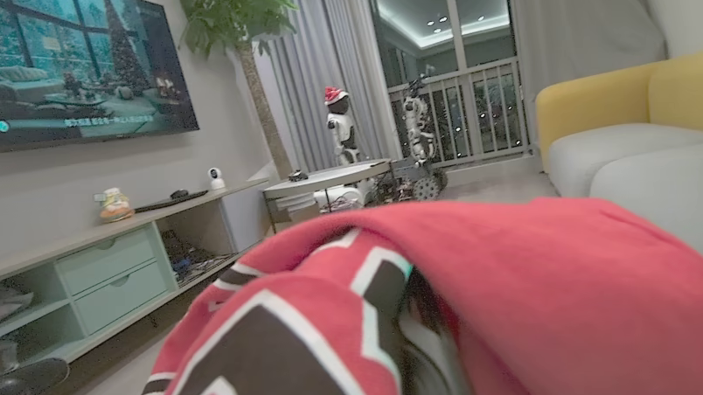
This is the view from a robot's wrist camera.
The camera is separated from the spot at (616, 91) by 240 centimeters.
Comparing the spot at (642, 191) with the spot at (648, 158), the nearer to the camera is the spot at (642, 191).
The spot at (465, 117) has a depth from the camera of 380 centimeters.
